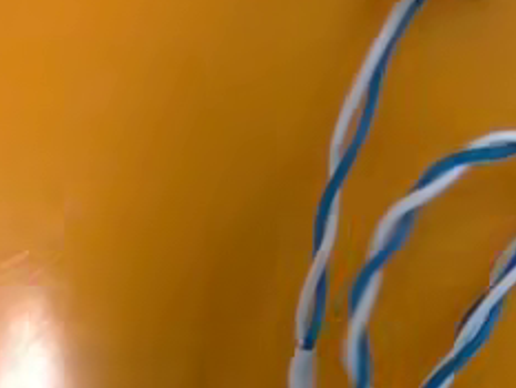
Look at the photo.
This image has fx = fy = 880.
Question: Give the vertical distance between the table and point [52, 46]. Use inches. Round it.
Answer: It's 0 in up.

